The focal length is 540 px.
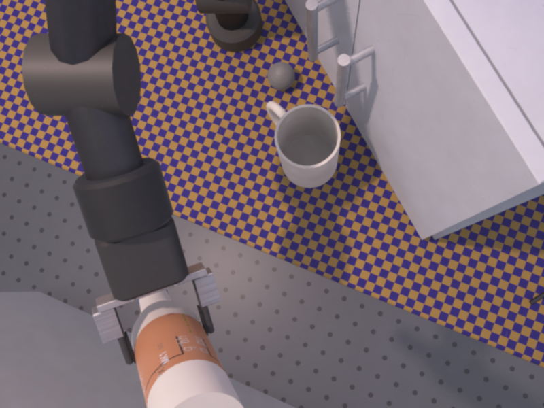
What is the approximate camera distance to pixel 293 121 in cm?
62.9

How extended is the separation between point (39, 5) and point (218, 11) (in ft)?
0.999

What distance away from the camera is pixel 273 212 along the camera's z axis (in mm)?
694

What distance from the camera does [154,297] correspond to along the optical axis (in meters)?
0.502

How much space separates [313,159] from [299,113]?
10.0 cm

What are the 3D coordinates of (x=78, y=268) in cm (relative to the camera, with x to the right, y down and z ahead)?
(-58.7, 19.7, 162.7)

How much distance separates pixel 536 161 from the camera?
1.027 feet

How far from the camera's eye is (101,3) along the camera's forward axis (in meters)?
0.327

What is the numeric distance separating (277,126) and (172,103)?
0.670 ft

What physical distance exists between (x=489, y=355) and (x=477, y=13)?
1.362m

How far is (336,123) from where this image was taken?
587mm

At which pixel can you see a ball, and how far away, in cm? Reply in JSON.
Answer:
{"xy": [281, 75], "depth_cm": 68.6}

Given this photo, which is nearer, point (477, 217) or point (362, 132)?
point (477, 217)

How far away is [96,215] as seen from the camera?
0.376m

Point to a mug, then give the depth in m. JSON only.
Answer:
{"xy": [306, 143], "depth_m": 0.701}

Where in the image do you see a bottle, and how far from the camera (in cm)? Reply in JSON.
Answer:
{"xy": [177, 358], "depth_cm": 37.5}

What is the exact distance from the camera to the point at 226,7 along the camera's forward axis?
0.631 m

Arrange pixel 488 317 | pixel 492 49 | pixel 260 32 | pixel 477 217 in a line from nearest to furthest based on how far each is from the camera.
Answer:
pixel 492 49
pixel 477 217
pixel 488 317
pixel 260 32

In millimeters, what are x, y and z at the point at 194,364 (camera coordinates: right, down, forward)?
(-53, 110, 368)

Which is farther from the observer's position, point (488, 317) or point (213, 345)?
point (213, 345)
